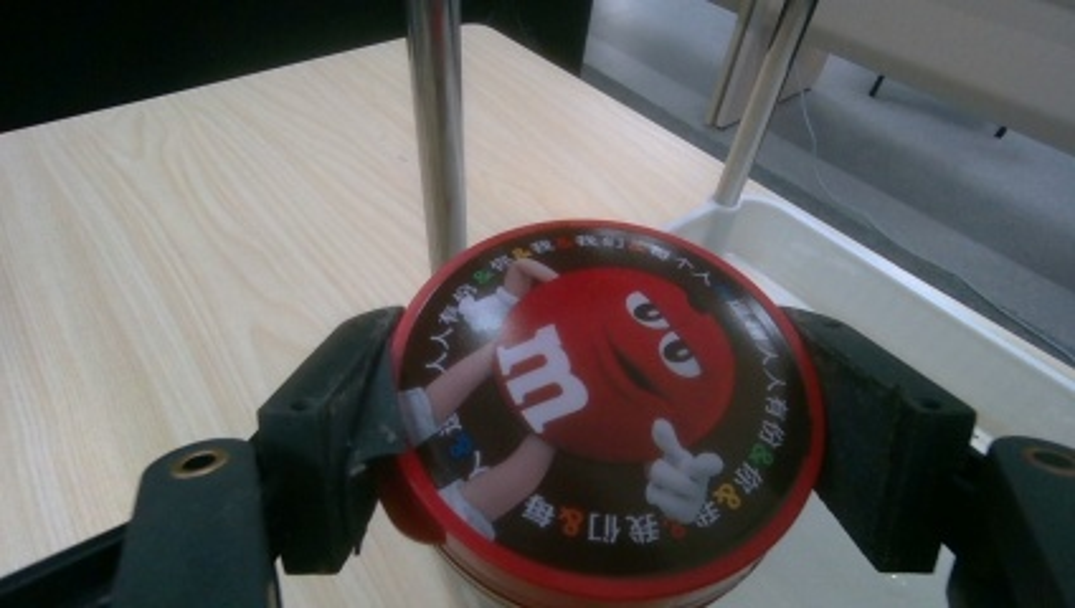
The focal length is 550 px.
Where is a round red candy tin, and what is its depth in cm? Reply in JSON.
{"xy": [607, 475], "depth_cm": 7.2}
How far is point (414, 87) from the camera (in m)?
0.130
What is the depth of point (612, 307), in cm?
8.8
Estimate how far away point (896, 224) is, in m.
1.568
